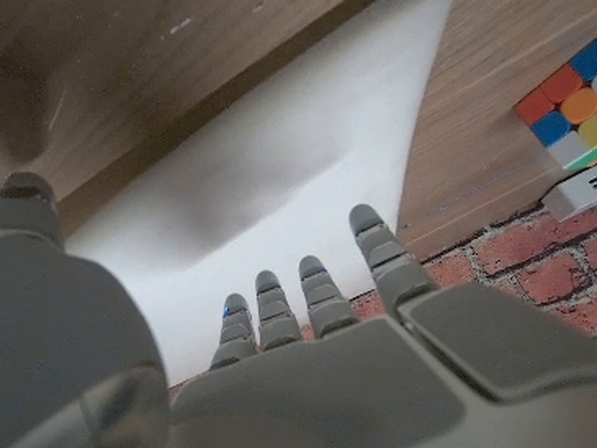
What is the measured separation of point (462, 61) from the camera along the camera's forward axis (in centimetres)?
23.2

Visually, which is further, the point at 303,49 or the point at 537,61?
the point at 537,61

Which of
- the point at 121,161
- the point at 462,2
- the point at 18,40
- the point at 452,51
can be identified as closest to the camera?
the point at 18,40

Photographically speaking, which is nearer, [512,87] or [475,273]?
[512,87]

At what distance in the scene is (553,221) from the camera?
2.373 ft

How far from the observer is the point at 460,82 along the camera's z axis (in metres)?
0.25

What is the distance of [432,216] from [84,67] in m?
0.46

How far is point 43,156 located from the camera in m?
0.13

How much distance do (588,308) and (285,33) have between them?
2.374 ft

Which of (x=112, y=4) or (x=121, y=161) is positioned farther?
(x=121, y=161)

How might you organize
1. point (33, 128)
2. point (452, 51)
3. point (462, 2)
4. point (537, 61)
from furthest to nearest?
1. point (537, 61)
2. point (452, 51)
3. point (462, 2)
4. point (33, 128)

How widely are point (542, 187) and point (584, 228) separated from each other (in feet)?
0.45

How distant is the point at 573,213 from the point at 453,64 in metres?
0.56

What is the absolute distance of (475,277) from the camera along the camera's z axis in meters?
0.72

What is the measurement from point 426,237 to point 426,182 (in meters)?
0.23

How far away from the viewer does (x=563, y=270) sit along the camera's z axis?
70.0cm

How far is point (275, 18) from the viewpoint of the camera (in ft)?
0.47

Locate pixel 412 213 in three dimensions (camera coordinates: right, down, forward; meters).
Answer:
(0.124, -0.009, 0.454)

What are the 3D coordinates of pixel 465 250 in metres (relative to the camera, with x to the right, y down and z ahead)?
(0.290, 0.049, 0.734)

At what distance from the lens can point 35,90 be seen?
11.3 cm

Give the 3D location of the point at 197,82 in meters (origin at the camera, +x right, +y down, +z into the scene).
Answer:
(-0.042, -0.052, 0.146)

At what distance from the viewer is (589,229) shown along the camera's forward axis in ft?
2.33

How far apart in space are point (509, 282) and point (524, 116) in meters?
0.47
